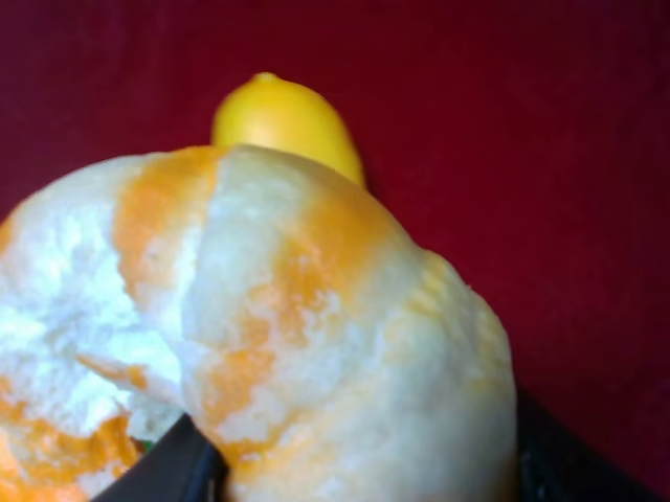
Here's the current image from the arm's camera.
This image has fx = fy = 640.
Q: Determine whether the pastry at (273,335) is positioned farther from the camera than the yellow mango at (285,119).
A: no
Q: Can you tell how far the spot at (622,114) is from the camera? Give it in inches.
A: around 11.1 inches
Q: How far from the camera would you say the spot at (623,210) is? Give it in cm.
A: around 29.3 centimetres
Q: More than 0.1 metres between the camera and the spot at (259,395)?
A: no
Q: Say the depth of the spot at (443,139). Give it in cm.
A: around 28.2 centimetres
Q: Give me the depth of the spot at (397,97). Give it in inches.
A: around 10.9 inches
